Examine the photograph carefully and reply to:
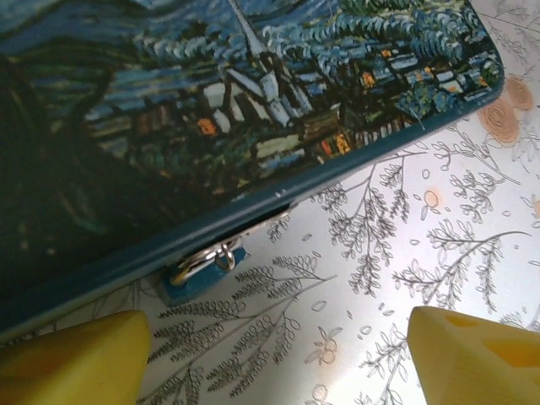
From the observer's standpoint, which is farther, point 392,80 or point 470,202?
point 470,202

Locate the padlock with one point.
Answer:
[196, 266]

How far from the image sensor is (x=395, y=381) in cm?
13.2

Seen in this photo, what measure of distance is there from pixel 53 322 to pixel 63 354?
0.033 meters

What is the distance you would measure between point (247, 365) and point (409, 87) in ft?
0.325

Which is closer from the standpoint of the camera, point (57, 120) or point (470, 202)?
point (57, 120)

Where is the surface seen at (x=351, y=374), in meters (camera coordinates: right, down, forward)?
(0.030, 0.066, 0.126)

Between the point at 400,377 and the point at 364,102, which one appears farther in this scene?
the point at 400,377

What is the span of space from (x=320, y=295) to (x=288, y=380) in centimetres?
3.3

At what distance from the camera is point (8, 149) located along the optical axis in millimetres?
37

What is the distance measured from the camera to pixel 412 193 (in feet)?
0.542

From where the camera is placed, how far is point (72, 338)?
7.4 centimetres

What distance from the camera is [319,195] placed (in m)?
0.144

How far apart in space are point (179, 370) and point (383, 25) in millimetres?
112

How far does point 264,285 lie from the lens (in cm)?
12.3

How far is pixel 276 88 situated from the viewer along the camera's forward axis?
0.178 ft

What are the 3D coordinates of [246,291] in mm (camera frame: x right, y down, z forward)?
(-10, 32, 120)

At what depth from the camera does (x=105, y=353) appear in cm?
7.1
